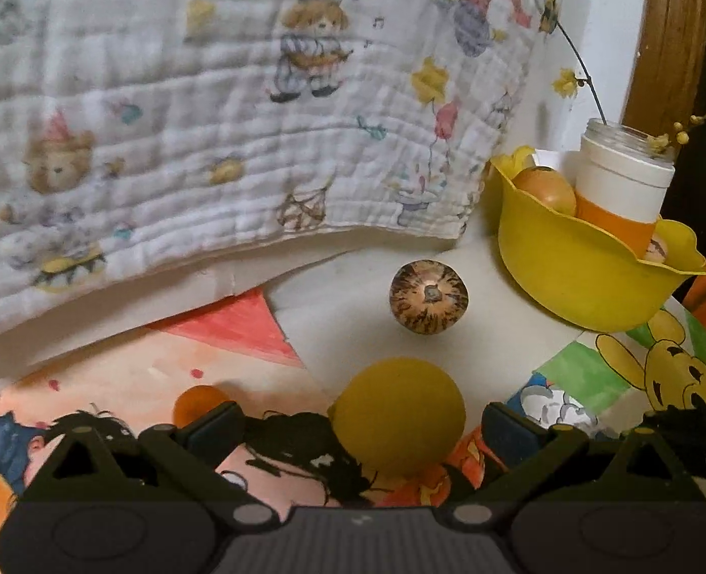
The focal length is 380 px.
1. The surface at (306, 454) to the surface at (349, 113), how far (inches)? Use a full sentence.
Taking depth into account, the surface at (306, 454) and the surface at (349, 113) are 7.0 inches apart.
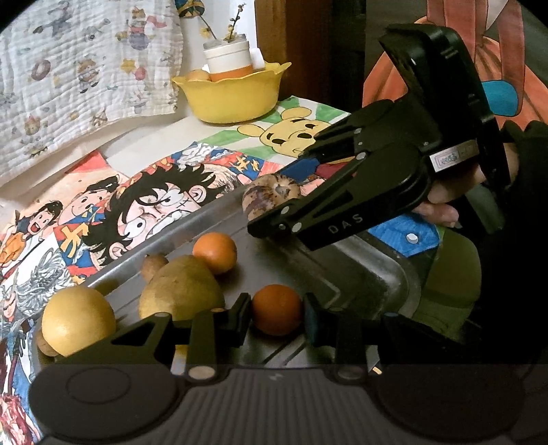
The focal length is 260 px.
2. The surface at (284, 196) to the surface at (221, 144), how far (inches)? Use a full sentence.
Taking depth into account, the surface at (284, 196) and the surface at (221, 144) are 8.7 inches apart.
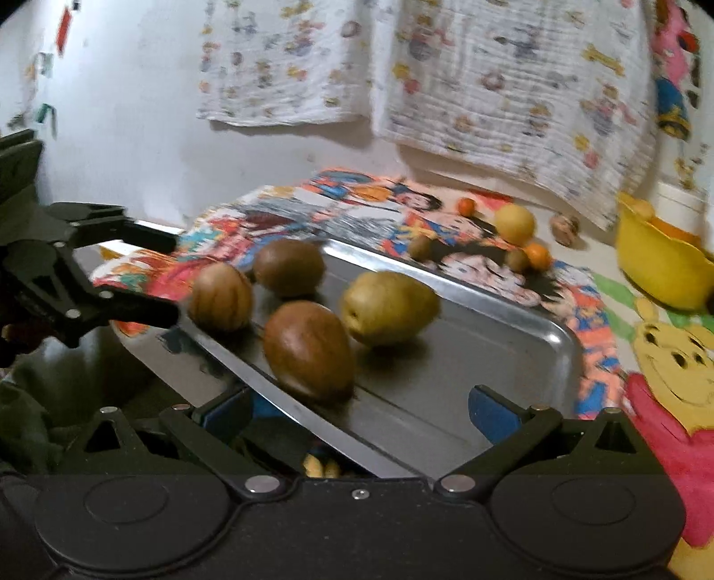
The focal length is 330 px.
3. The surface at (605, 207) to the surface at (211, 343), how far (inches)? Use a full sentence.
Taking depth into account, the surface at (605, 207) and the surface at (211, 343) are 22.1 inches apart.
